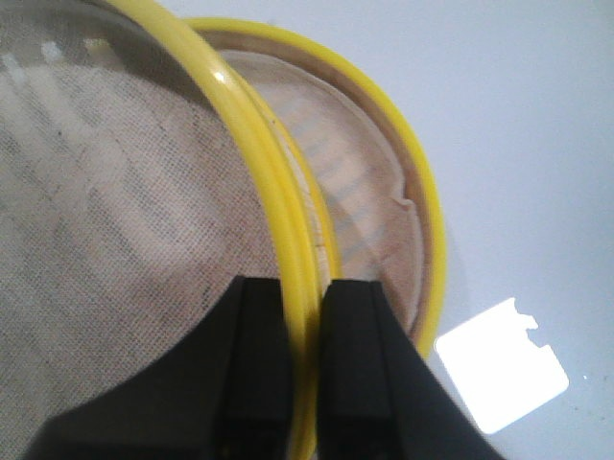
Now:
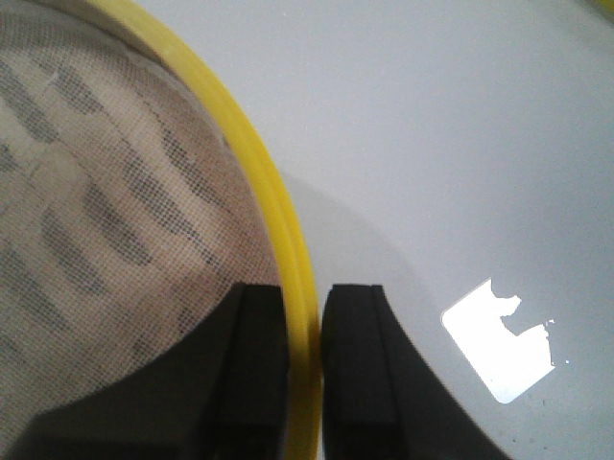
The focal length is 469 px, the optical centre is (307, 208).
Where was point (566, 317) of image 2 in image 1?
out of view
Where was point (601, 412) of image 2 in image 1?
out of view
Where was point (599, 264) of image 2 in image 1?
out of view
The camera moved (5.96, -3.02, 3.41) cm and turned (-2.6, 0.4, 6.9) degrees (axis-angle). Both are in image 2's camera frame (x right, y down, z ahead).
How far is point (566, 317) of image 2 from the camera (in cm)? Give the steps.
Same point in image 1: out of view, so can't triangulate
Depth ≈ 23.7 cm
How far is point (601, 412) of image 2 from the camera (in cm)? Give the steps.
Same point in image 1: out of view, so can't triangulate
Depth ≈ 23.1 cm
